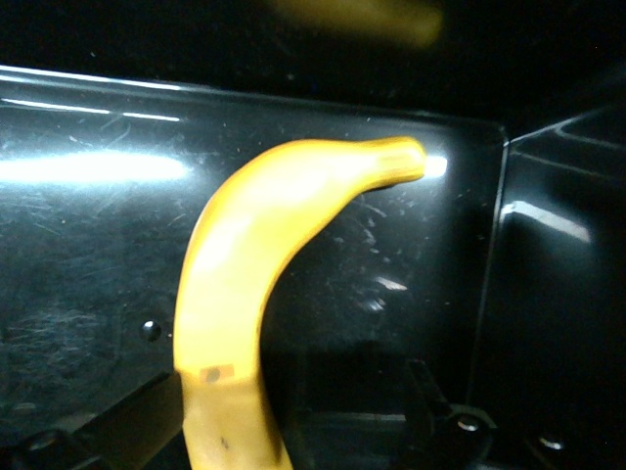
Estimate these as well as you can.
From where the camera stands, is the glossy tray floor near x=88, y=246 or pixel x=103, y=421 closer?
Answer: Pixel x=103, y=421.
Estimate the distance between the camera and the banana near x=245, y=284.
Answer: Approx. 137 mm.
Looking at this photo, what's the depth of pixel x=269, y=348?
Answer: Approx. 171 mm.
If I'm looking through this camera, how far away is pixel x=540, y=401?
Answer: Approx. 141 mm.
